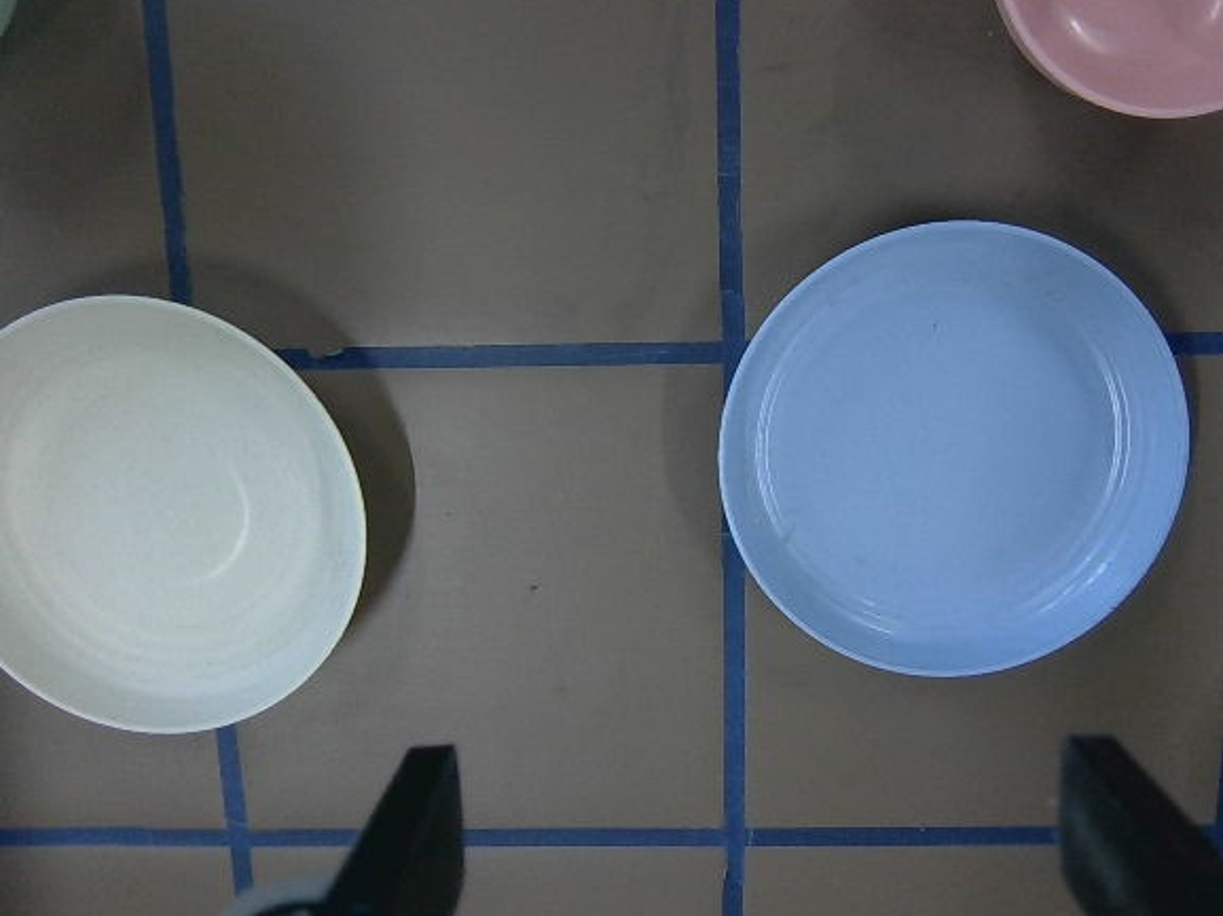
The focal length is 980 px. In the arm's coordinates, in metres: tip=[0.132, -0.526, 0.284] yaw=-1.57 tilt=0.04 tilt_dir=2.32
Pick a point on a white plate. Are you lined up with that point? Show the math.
White plate: at (159, 515)
Going straight down, the gripper lands at: (730, 466)
Gap right in the picture ≈ -0.264 m
Gap up in the picture ≈ -0.023 m
Picture right, in the arm's axes = (cos(yaw), sin(yaw)) = (cos(-1.57), sin(-1.57)) = (0.001, -1.000)
Picture up, in the arm's axes = (-sin(yaw), cos(yaw)) = (1.000, 0.001)
Move = gap right * picture right + gap up * picture up = -0.264 * (0.001, -1.000) + (-0.023) * (1.000, 0.001) = (-0.023, 0.264) m
New position = tip + move = (0.132, -0.526) + (-0.023, 0.264) = (0.109, -0.262) m
Distance to move = sqrt((-0.023)^2 + 0.264^2) = 0.265 m
Lined up (within 0.02 m)? 0.265 >= 0.02, so no
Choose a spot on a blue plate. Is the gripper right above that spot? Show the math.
Blue plate: at (953, 447)
Going straight down, the gripper lands at: (730, 466)
Gap right in the picture ≈ 0.102 m
Gap up in the picture ≈ 0.003 m
Picture right, in the arm's axes = (cos(yaw), sin(yaw)) = (cos(-1.57), sin(-1.57)) = (0.001, -1.000)
Picture up, in the arm's axes = (-sin(yaw), cos(yaw)) = (1.000, 0.001)
Move = gap right * picture right + gap up * picture up = 0.102 * (0.001, -1.000) + 0.003 * (1.000, 0.001) = (0.003, -0.102) m
New position = tip + move = (0.132, -0.526) + (0.003, -0.102) = (0.135, -0.628) m
Distance to move = sqrt(0.003^2 + (-0.102)^2) = 0.102 m
Lined up (within 0.02 m)? 0.102 >= 0.02, so no
